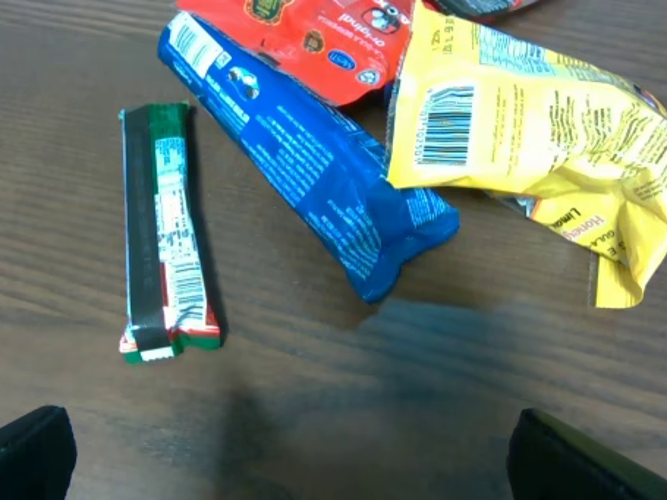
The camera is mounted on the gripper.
[request] To stop the blue packet at x=377, y=225 from being pushed sideways into the puffed yellow packet at x=524, y=125, which side of the blue packet at x=377, y=225 should a stopper go on, right or left, as the camera sees it?
[reply] Right.
[request] Rotate the picture 270 degrees clockwise. Does the blue packet at x=377, y=225 end up above or below the puffed yellow packet at x=524, y=125?
[reply] Below.
